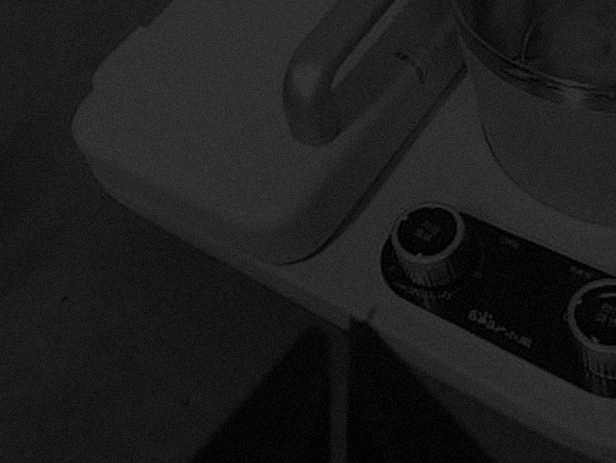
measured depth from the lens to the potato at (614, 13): 369 mm
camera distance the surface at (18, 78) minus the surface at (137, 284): 141 mm
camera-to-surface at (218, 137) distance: 460 mm
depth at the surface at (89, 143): 491 mm
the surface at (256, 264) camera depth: 453 mm
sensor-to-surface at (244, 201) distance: 435 mm
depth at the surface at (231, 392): 483 mm
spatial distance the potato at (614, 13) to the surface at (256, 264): 198 mm
